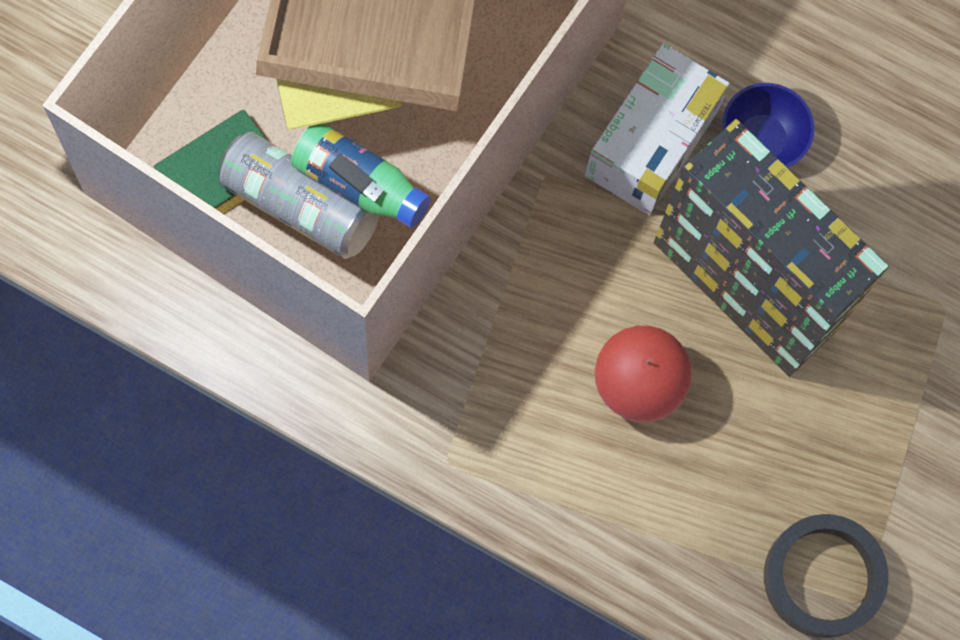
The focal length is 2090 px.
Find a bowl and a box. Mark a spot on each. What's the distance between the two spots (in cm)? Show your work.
Bowl: at (774, 119), depth ≈ 185.9 cm
Box: at (656, 129), depth ≈ 178.1 cm
Difference across the image ≈ 11.3 cm
Depth difference = 185.9 − 178.1 = 7.8 cm
Distance = √(difference across the image² + depth difference²) = √(11.3² + 7.8²) = 13.7 cm
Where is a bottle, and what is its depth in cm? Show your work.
Position in the image: (382, 173)
Opposite edges: (348, 199), (375, 154)
Size in the image = √((375 − 348)² + (199 − 154)²) = 52 px
Real size ≈ 4.3 cm
Distance from the camera = focal length × real size / size in the image = 2090 × 4.3 / 52 = 172.8 cm
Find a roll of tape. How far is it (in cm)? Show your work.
Position in the image: (867, 554)
Opposite edges: (770, 603), (881, 548)
Size in the image = √((881 − 770)² + (603 − 548)²) = 124 px
Real size ≈ 10.5 cm
Distance from the camera = focal length × real size / size in the image = 2090 × 10.5 / 124 = 177.0 cm
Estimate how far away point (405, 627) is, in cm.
233.6
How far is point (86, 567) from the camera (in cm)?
234.0
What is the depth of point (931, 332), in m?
1.818
